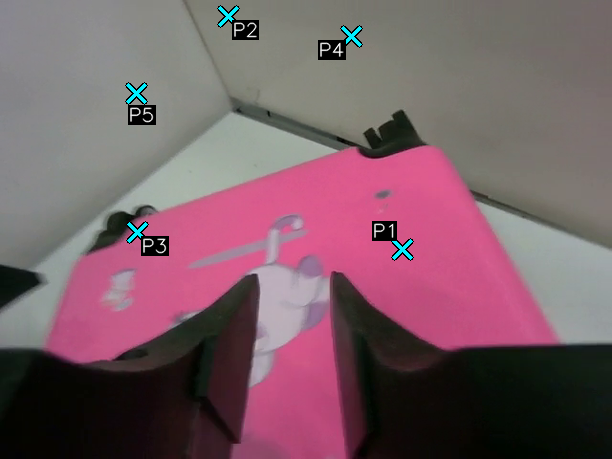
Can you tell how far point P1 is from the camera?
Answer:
0.272 m
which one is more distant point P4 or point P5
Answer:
point P5
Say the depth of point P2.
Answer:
0.688 m
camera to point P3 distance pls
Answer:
0.372 m
